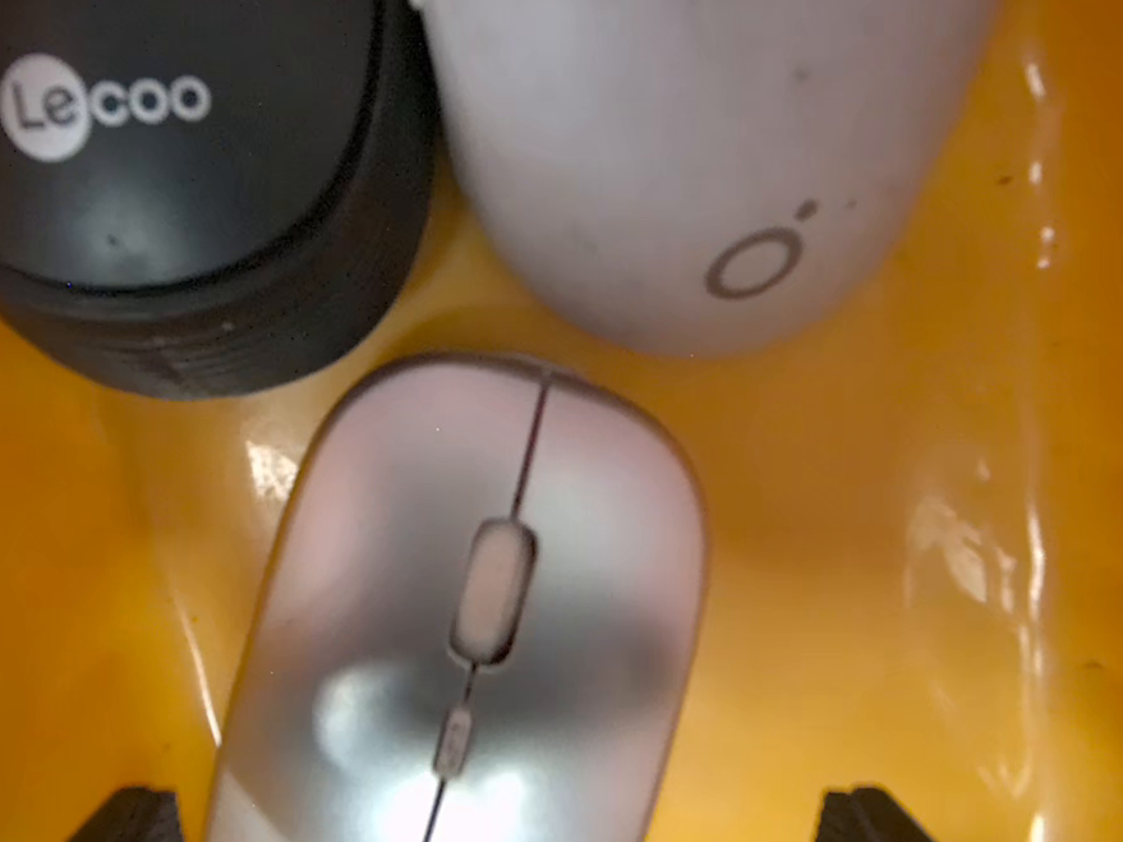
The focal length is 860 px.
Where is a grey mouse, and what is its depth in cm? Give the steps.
Location: (450, 722)
Opposite edges: (244, 661), (659, 779)
Size in the image = √((659 - 244)² + (779 - 661)²) = 431 px
Actual size ≈ 6.0 cm
Depth = focal length · actual size / size in the image = 860 · 6.0 / 431 = 12.0 cm
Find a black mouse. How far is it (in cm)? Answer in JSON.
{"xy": [143, 56], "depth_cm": 8.8}
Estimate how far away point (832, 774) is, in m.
0.142
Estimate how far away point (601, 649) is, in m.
0.115
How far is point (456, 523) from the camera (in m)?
0.114
